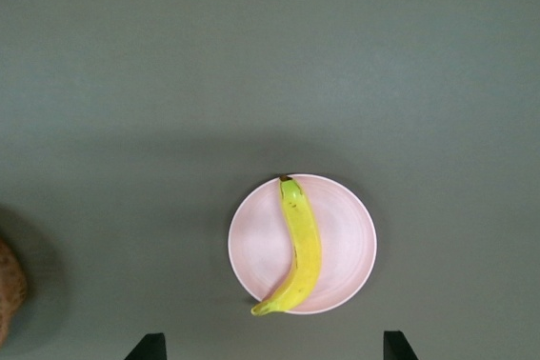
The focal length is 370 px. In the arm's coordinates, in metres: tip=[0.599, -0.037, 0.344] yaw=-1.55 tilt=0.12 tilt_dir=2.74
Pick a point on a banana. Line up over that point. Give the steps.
Banana: pixel (300, 281)
Spot straight below the gripper: (300, 197)
Offset right in the picture: about -0.001 m
Offset up in the picture: about -0.116 m
Picture right, in the arm's axes = (cos(yaw), sin(yaw)) = (cos(-1.55), sin(-1.55)) = (0.021, -1.000)
Picture up, in the arm's axes = (-sin(yaw), cos(yaw)) = (1.000, 0.021)
Move = offset right * picture right + offset up * picture up = -0.001 * (0.021, -1.000) + (-0.116) * (1.000, 0.021) = (-0.116, -0.001) m
Goal = tip + move = (0.599, -0.037) + (-0.116, -0.001) = (0.483, -0.038) m
Length of the move = sqrt((-0.116)^2 + (-0.001)^2) = 0.116 m
Lined up to begin with (within 0.02 m)? 0.116 >= 0.02, so no
